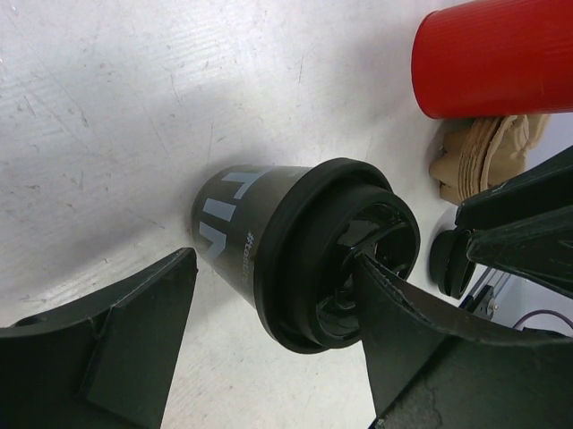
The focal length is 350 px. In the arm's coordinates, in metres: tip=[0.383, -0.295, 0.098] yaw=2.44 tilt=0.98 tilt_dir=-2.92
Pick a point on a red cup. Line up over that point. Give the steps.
Red cup: pixel (490, 57)
Going straight down, the gripper lands at: (272, 259)
Offset right in the picture ≈ 0.236 m
Offset up in the picture ≈ 0.126 m
Picture right, in the arm's axes = (cos(yaw), sin(yaw)) = (cos(2.44), sin(2.44)) = (-0.764, 0.645)
Picture up, in the arm's axes = (-sin(yaw), cos(yaw)) = (-0.645, -0.764)
Move = offset right × picture right + offset up × picture up = 0.236 × (-0.764, 0.645) + 0.126 × (-0.645, -0.764) = (-0.262, 0.056) m
New position = tip + move = (0.383, -0.295) + (-0.262, 0.056) = (0.121, -0.239) m
Length of the move = √((-0.262)² + 0.056²) = 0.268 m
Already lined up (within 0.02 m)? 0.268 ≥ 0.02, so no
